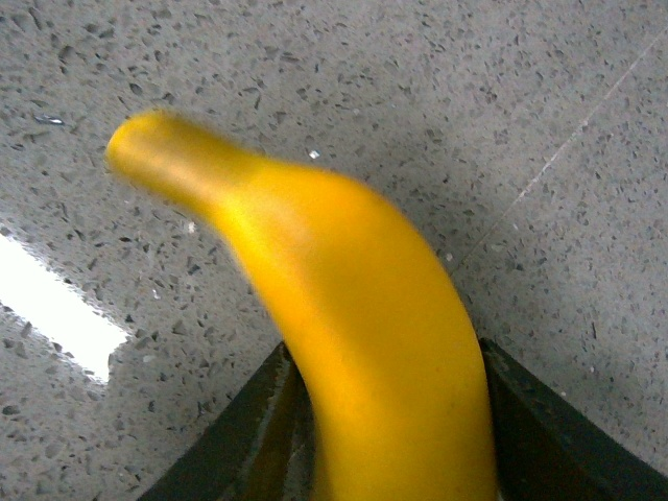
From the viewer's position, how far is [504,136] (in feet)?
0.41

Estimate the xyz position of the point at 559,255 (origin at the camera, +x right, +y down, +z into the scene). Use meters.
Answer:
(0.072, 0.000, 0.131)

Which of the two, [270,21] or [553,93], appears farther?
[553,93]

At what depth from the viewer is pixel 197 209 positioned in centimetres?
9.3

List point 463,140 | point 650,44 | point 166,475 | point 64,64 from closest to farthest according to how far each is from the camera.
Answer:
point 166,475
point 64,64
point 463,140
point 650,44

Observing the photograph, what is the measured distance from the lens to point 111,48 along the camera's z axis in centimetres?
9.5

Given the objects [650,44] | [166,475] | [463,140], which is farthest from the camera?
[650,44]

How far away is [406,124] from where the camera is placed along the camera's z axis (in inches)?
4.58

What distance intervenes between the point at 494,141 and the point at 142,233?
101 millimetres

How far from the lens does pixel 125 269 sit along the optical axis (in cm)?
9.6

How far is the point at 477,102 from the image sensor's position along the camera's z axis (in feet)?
0.40

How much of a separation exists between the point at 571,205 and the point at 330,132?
0.08m

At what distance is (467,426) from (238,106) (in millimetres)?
88

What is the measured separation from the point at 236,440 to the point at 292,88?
0.274 ft

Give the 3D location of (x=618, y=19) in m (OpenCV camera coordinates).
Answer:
(0.096, -0.080, 0.139)

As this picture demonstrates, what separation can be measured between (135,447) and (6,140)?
0.245ft

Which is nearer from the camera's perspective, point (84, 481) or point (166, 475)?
point (166, 475)

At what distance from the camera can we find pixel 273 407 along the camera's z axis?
74 millimetres

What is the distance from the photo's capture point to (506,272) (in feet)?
0.41

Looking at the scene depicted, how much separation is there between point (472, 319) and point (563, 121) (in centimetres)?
7.1

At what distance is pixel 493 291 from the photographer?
12.4cm

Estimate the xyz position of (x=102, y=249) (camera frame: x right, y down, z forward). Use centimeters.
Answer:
(-5.3, -0.1, 9.5)

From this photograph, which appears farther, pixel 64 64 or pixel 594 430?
pixel 64 64
